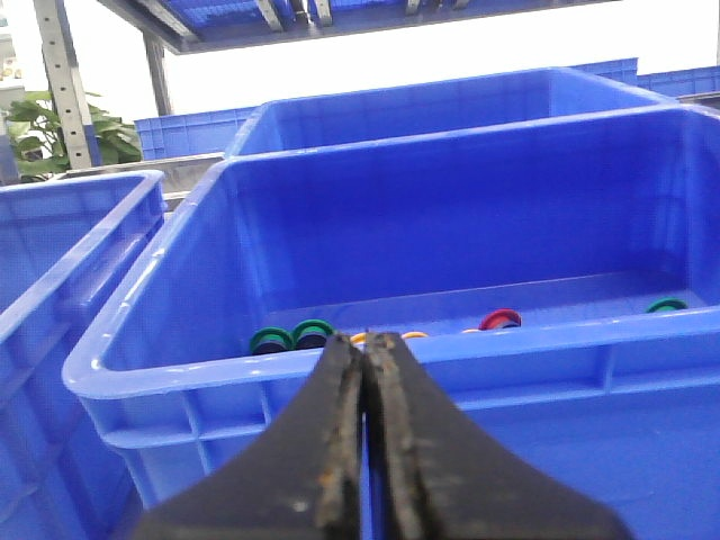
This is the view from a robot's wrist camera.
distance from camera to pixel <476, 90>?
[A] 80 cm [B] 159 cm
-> A
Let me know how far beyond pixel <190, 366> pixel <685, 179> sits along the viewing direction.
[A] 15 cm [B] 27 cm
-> B
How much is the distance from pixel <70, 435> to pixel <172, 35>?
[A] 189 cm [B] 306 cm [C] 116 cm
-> A
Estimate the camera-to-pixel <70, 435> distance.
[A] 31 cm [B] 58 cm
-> A
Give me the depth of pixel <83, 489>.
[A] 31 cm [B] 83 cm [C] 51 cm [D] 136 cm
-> A
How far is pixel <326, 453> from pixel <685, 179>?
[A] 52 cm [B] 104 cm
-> A
